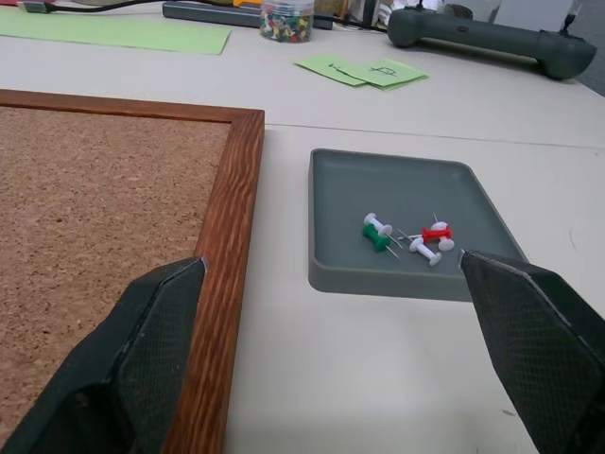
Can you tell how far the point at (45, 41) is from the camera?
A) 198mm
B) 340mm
B) 340mm

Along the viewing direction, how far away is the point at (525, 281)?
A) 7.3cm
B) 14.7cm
A) 7.3cm

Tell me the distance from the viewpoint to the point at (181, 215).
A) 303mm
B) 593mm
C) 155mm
C) 155mm

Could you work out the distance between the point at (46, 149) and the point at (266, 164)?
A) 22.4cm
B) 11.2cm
B) 11.2cm

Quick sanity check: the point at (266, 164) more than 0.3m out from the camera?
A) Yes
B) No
B) No

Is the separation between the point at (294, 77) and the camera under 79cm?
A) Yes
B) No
A) Yes

